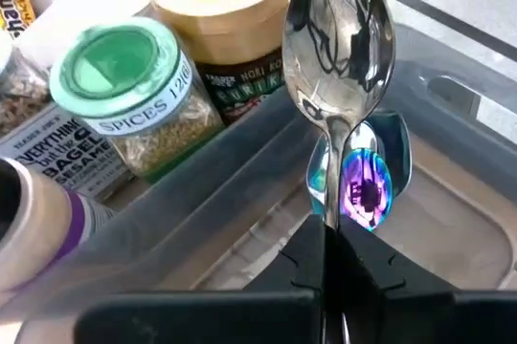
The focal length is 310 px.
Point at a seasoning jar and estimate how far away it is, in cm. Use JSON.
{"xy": [124, 84], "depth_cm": 9.9}
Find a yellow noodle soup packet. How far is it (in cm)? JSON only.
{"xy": [13, 15], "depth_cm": 20.6}
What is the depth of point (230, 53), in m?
0.125
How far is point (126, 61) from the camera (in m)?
0.103
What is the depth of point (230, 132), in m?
0.142
